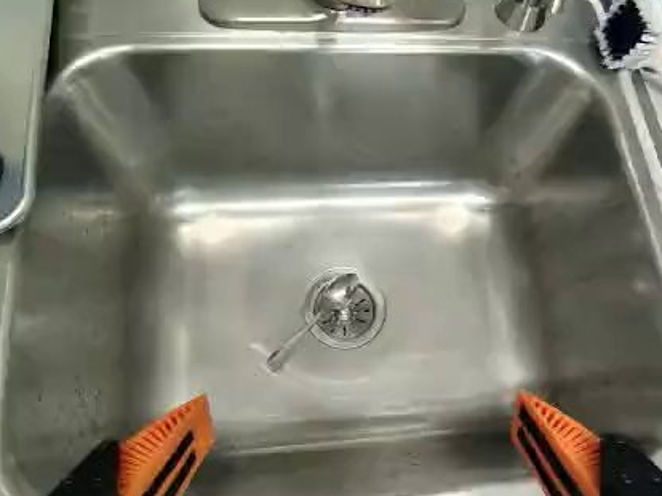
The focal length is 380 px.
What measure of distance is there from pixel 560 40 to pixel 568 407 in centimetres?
40.6

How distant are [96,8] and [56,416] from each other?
379 mm

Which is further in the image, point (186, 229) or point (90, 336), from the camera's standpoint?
point (186, 229)

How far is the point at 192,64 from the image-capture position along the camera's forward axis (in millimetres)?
419

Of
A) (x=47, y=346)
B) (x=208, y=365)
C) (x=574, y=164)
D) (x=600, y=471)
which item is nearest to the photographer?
(x=600, y=471)

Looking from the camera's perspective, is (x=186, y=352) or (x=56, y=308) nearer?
(x=56, y=308)

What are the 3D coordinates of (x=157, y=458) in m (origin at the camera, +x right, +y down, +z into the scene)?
(-0.061, 0.074, 0.128)

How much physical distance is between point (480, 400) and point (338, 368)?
0.636 ft

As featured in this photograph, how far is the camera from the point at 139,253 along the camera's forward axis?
1.644ft

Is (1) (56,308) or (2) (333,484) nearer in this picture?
(2) (333,484)

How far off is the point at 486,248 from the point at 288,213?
0.293m

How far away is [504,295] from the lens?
1.707 ft

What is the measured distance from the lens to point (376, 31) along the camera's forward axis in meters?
0.418

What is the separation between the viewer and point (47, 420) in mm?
303

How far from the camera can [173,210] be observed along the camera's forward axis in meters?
0.544

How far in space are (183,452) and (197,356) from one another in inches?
14.29

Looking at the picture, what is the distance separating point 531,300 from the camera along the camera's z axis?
0.493m

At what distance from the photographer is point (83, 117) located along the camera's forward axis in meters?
0.409

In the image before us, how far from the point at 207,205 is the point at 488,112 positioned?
38.1 centimetres

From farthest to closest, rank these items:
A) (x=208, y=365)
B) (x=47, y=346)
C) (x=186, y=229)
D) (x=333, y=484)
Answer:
(x=186, y=229), (x=208, y=365), (x=47, y=346), (x=333, y=484)

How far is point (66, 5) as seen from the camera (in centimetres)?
42.0

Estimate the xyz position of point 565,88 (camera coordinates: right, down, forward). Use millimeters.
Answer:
(253, -169, 427)

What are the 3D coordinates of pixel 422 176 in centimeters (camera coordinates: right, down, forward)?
(13.5, -10.0, 57.2)
